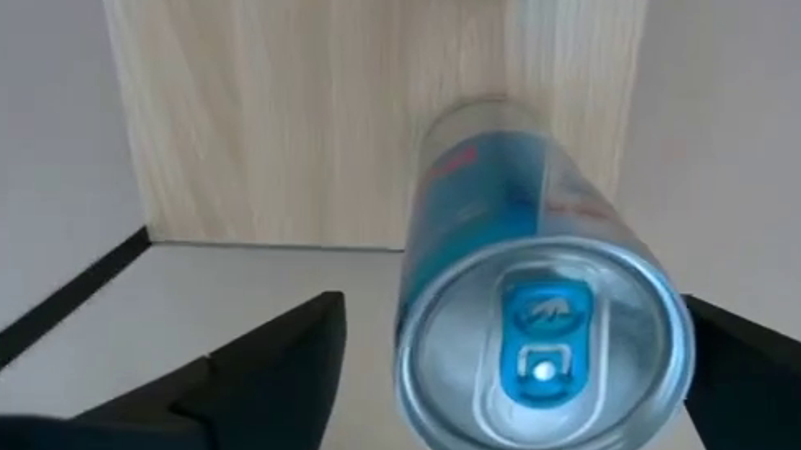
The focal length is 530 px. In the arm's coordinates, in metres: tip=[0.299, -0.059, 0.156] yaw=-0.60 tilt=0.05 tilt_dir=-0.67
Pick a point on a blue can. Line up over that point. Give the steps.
Blue can: pixel (542, 362)
Going straight down, the gripper lands at: (512, 315)
Error right in the image ≈ 0.001 m
Error up in the image ≈ 0.003 m
Image right, in the arm's axes = (cos(yaw), sin(yaw)) = (cos(-0.60), sin(-0.60)) = (0.825, -0.565)
Image up, in the arm's axes = (-sin(yaw), cos(yaw)) = (0.565, 0.825)
Move = error right * image right + error up * image up = 0.001 * (0.825, -0.565) + 0.003 * (0.565, 0.825) = (0.003, 0.002) m
New position = tip + move = (0.299, -0.059) + (0.003, 0.002) = (0.302, -0.057) m
Distance to move = sqrt(0.003^2 + 0.002^2) = 0.004 m
Lined up before moving (within 0.02 m)? 0.004 < 0.02, so yes
